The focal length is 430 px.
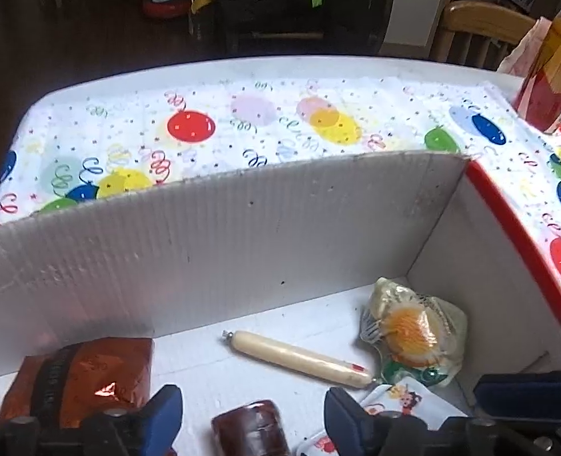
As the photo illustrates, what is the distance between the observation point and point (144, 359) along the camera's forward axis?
20.0 centimetres

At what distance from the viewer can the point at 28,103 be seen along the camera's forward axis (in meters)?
1.60

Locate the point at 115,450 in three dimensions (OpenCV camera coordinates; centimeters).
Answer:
(-3.5, 4.6, 7.6)

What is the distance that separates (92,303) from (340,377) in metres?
0.14

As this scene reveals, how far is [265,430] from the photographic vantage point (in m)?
0.18

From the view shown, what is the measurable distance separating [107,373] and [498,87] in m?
0.56

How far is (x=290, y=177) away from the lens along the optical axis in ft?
0.59

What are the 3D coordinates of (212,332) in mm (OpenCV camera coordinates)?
(-39, 60, 239)

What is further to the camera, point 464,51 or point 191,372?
point 464,51

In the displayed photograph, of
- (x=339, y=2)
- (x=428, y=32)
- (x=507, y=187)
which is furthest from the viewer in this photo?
(x=428, y=32)

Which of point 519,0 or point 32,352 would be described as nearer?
point 32,352

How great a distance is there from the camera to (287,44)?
6.217 ft

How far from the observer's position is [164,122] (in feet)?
1.19

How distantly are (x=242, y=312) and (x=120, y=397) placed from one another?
98mm

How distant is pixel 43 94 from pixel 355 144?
176.8 cm

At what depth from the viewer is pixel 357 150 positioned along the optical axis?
1.201 feet

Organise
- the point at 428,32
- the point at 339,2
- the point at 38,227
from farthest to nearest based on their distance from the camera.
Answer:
the point at 428,32
the point at 339,2
the point at 38,227

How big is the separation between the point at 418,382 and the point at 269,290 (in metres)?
0.10

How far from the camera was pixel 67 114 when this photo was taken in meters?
0.36

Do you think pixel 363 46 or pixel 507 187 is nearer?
pixel 507 187

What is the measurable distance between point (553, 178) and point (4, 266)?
1.590 feet

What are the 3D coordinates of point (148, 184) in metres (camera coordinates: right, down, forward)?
(-0.099, -0.035, 0.312)

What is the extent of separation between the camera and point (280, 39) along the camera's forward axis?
187.7 centimetres
